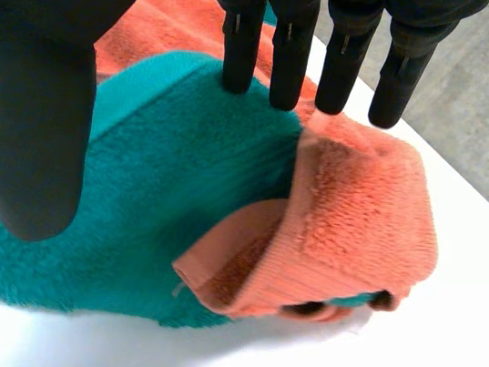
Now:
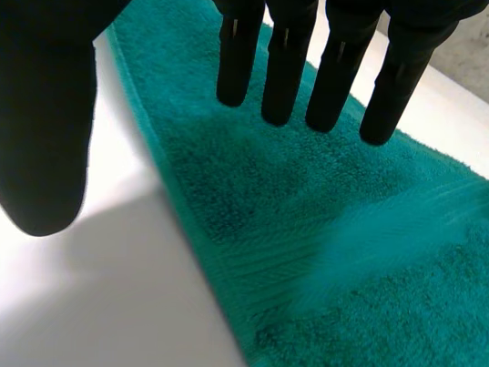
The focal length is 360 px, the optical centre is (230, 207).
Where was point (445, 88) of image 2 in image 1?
[484, 215]
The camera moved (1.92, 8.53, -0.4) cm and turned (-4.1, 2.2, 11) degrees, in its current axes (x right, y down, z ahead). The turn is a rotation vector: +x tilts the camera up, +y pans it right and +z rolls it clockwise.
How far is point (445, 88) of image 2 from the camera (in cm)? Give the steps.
Match in image 1: (484, 215)
Lens distortion: small
With the camera's turn undone = (484, 215) rotated by (4.1, -2.2, -11) degrees = (460, 143)
Parallax in y = 143 - 88 = 55 px
Pixels from centre = 143 - 207 = -64 px
Depth = (focal length * move down - pixels from centre * move ahead) / parallax = (360 * 8.53 - (-64) * (-0.4)) / 55 = (3070.8 - 25.6) / 55 = 3045.2 / 55 = 55.4 cm
